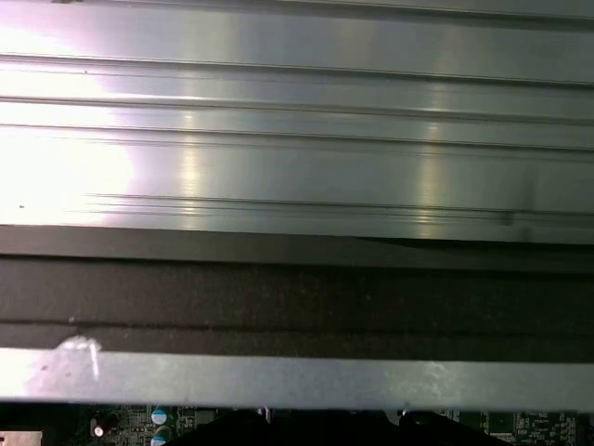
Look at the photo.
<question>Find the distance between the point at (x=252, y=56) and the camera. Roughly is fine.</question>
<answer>21 cm</answer>
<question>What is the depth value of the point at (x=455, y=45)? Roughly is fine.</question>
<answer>22 cm</answer>
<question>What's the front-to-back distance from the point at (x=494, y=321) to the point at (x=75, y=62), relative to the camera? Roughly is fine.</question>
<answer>17 cm</answer>
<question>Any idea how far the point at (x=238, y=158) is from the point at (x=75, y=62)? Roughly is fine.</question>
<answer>11 cm</answer>
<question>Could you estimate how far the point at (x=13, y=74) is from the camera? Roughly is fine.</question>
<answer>21 cm</answer>
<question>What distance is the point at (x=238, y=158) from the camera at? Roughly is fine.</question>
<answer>22 cm</answer>
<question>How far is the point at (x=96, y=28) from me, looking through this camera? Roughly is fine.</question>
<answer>21 cm</answer>
